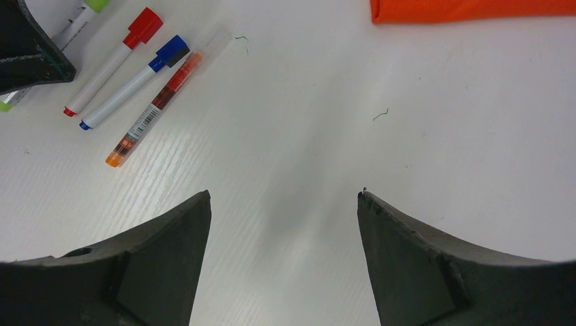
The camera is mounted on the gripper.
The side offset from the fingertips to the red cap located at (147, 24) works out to 10.8 centimetres left.
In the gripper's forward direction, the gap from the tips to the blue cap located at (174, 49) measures 13.1 centimetres.
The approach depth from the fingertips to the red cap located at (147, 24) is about 14.7 centimetres.
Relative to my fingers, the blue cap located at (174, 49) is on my left.
